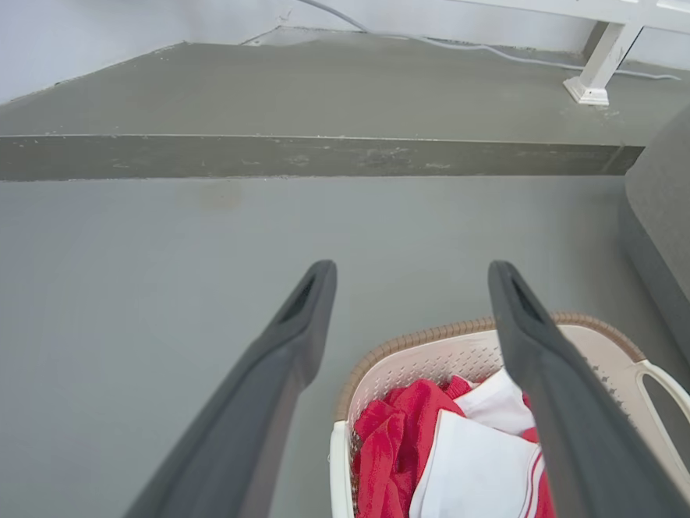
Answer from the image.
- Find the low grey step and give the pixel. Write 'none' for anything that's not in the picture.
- 275,155
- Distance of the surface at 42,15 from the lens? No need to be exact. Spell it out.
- Fifty-one centimetres
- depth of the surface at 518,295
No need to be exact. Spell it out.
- Nine centimetres
